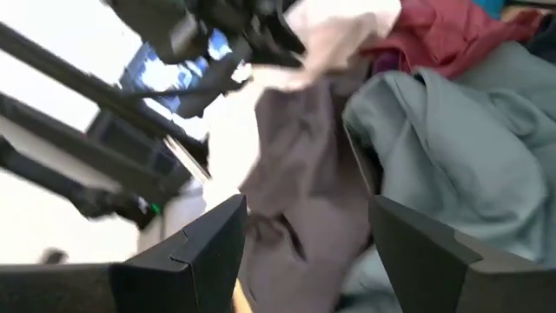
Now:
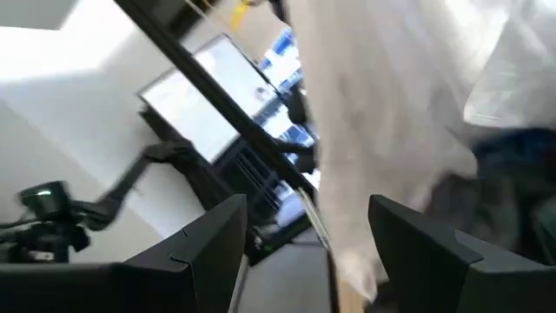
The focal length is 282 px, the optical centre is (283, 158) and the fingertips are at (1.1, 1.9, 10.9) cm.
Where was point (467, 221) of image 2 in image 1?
[294, 135]
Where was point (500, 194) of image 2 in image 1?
[318, 101]
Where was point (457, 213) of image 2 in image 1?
[284, 129]
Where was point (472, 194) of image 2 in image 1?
[296, 106]
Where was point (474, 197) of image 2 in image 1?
[299, 109]
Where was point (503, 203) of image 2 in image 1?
[319, 110]
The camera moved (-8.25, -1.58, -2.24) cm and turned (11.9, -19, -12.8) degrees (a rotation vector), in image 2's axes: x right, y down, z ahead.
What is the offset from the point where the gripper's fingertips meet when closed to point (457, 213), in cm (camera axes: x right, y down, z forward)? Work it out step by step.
Same point in image 1: (284, 129)
Lens distortion: small
Corrected for the turn = (284, 129) rotated by (-11.9, 19, 12.8) degrees = (381, 200)
Shift in x = 381 - 457 = -76 px
Pixels from centre = 381 - 283 = 98 px
Depth = (focal length * move right - pixels from centre * move ahead) / shift = (282 * (-8.25) - 98 * (-2.24)) / (-76) = (-2326.5 - (-219.52)) / (-76) = -2106.98 / (-76) = 27.7 cm
Right of the camera ~ 17.3 cm
Down from the camera ~ 5.5 cm
From the fingertips = (right, down, depth) - fingertips = (17.3, 5.5, 27.7) - (1.1, 1.9, 10.9) = (16.2, 3.6, 16.8) cm
Is that point where the fingertips would close? no
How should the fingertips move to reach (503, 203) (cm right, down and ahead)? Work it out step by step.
Same point in image 1: (319, 110)
Lens distortion: small
Corrected for the turn = (319, 110) rotated by (-11.9, 19, 12.8) degrees = (425, 188)
Shift in x = 425 - 503 = -78 px
Pixels from centre = 425 - 283 = 142 px
Depth = (focal length * move right - pixels from centre * move ahead) / shift = (282 * (-8.25) - 142 * (-2.24)) / (-78) = (-2326.5 - (-318.08)) / (-78) = -2008.42 / (-78) = 25.7 cm
Right of the camera ~ 20.3 cm
Down from the camera ~ 4.2 cm
From the fingertips = (right, down, depth) - fingertips = (20.3, 4.2, 25.7) - (1.1, 1.9, 10.9) = (19.2, 2.3, 14.8) cm
Is that point where the fingertips would close? no
